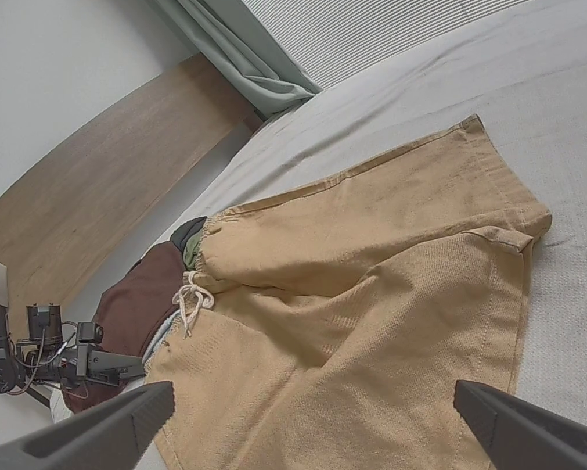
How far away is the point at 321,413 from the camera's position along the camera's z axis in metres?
0.175

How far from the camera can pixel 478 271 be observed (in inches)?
6.64

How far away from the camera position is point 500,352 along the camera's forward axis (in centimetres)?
14.5

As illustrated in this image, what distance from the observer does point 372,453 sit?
14.8cm

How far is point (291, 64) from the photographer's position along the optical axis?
3.843 ft

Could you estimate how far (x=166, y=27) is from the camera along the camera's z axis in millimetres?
1187

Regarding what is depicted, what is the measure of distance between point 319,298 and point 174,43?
1459 millimetres

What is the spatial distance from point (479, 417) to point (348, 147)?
0.508 m

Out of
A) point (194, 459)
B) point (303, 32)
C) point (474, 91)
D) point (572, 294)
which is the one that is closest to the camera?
point (572, 294)

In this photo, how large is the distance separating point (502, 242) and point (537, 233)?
1.08 inches

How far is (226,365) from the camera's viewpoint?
30.5cm

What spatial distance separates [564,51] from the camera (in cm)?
30.5

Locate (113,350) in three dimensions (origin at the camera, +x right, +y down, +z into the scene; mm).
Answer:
(-320, 202, 471)

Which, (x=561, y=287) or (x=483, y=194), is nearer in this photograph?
(x=561, y=287)

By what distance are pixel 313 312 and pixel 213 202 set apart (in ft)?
2.232

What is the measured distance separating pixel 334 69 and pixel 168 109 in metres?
0.706

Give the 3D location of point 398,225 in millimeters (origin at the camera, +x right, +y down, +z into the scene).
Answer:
(101, -10, 279)

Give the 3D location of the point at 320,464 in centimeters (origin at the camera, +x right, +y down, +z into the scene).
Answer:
(1.5, 14.1, 15.7)

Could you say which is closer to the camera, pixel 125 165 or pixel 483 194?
pixel 483 194

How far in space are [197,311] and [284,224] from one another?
0.576ft

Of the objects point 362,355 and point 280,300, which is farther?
point 280,300

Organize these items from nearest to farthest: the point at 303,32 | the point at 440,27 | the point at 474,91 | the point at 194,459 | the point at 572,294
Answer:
the point at 572,294
the point at 194,459
the point at 474,91
the point at 440,27
the point at 303,32

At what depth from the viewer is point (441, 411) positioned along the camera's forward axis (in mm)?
145
